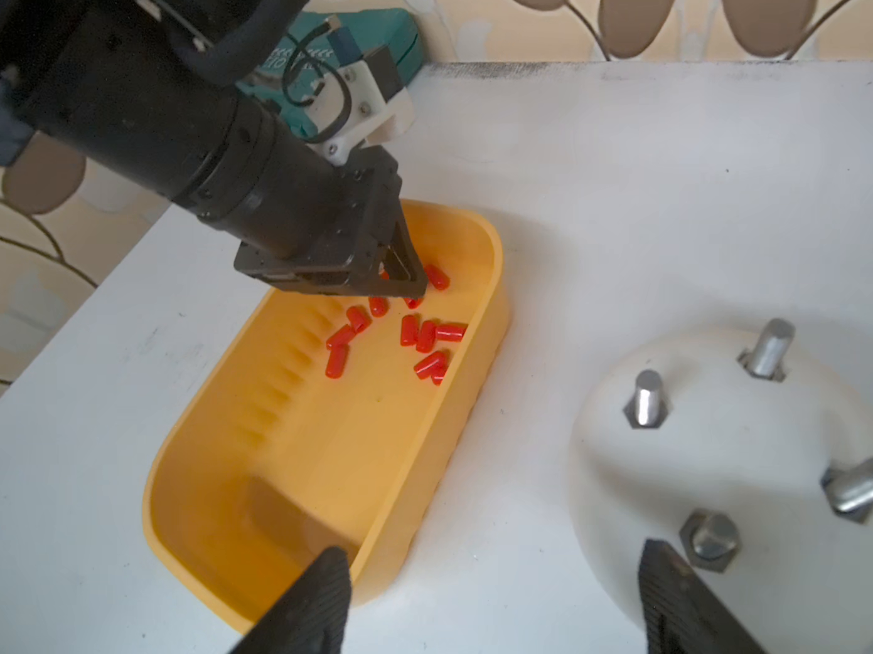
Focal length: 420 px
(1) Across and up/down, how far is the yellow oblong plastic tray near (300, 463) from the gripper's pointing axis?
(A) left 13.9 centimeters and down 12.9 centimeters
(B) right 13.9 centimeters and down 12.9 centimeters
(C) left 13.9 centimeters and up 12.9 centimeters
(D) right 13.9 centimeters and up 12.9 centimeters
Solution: A
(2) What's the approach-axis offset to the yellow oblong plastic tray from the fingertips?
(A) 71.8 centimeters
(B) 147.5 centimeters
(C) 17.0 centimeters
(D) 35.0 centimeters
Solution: C
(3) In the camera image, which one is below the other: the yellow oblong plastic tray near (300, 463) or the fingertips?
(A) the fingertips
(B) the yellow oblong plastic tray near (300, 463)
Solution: A
